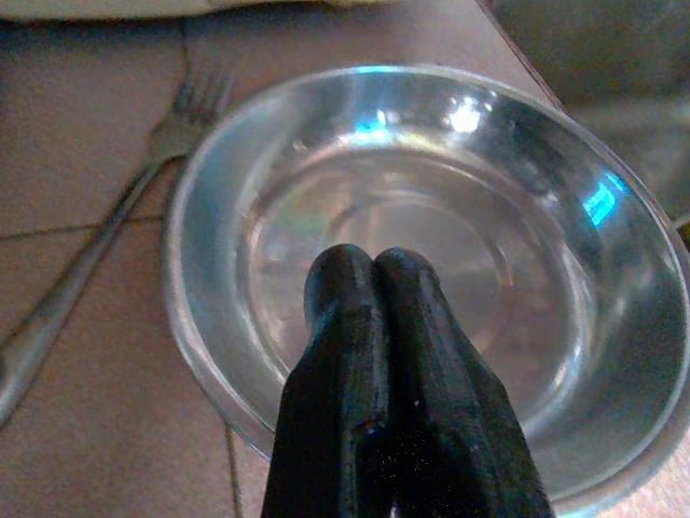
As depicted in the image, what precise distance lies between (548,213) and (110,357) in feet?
0.575

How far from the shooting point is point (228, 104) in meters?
0.196

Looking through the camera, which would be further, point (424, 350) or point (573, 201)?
point (573, 201)

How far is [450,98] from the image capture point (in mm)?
188

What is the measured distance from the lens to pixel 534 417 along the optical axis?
0.470ft

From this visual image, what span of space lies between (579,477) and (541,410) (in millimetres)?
34

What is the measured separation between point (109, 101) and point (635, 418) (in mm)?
229

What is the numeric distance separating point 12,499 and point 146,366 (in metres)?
0.044

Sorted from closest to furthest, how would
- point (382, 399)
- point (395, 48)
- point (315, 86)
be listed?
point (382, 399) → point (315, 86) → point (395, 48)

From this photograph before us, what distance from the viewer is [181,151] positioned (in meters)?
0.177

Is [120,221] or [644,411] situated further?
[120,221]

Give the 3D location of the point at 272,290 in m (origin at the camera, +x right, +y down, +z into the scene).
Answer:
(-0.028, 0.011, 0.156)

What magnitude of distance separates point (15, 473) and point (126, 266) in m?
0.065

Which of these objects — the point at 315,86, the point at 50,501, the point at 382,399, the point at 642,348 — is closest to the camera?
the point at 382,399

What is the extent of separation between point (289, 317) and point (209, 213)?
0.154 feet

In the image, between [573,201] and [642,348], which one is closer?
[642,348]

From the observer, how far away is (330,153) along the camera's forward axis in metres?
0.189

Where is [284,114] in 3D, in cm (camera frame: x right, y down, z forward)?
(-2.7, -5.9, 17.4)

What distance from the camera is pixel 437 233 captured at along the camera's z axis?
184 millimetres

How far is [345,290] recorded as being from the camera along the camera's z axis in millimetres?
81

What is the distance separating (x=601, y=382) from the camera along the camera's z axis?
0.473 feet

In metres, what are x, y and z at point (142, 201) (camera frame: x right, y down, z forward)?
(-0.078, -0.022, 0.163)

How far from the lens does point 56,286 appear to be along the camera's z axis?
142 mm
